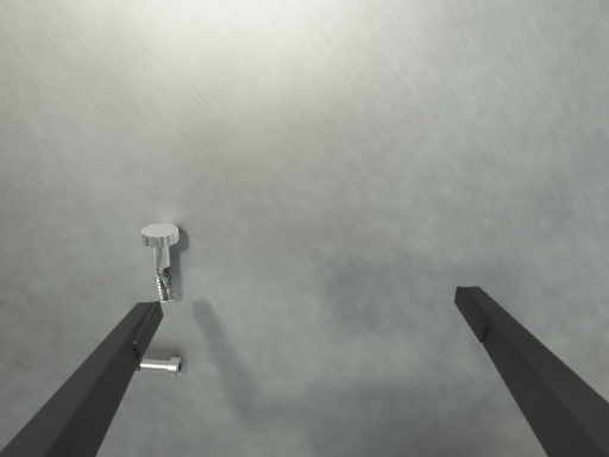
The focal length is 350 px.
<question>How far away from the viewer does the spot at pixel (458, 167) sit?
A: 14 cm
B: 67 cm
C: 147 cm
D: 31 cm</question>
<answer>A</answer>
<question>Would you say the bolt at (162, 365) sits under 30 cm away from the camera?
A: Yes
B: No</question>
<answer>A</answer>
<question>Of the two, the spot at pixel (186, 327) and the spot at pixel (418, 5), which is closest to the camera?
A: the spot at pixel (418, 5)
B: the spot at pixel (186, 327)</question>
<answer>A</answer>
<question>How far does the camera sit from the spot at pixel (410, 131)?
A: 14 cm
B: 7 cm</question>
<answer>A</answer>
<question>Determine the distance from the spot at pixel (186, 327) to the bolt at (162, 365).
A: 2 cm
B: 4 cm
C: 8 cm</question>
<answer>A</answer>
<question>How far would I have to move to get from the spot at pixel (322, 279) to the spot at pixel (458, 167) in a straight line?
A: 14 cm
B: 28 cm
C: 7 cm</question>
<answer>C</answer>
<question>Along the viewing direction, how far away is the spot at pixel (371, 181)?
A: 9 cm
B: 14 cm</question>
<answer>B</answer>
<question>Can you estimate how far the spot at pixel (8, 29) is from the spot at pixel (418, 5)?
A: 4 cm
B: 2 cm
C: 14 cm
D: 7 cm</question>
<answer>C</answer>
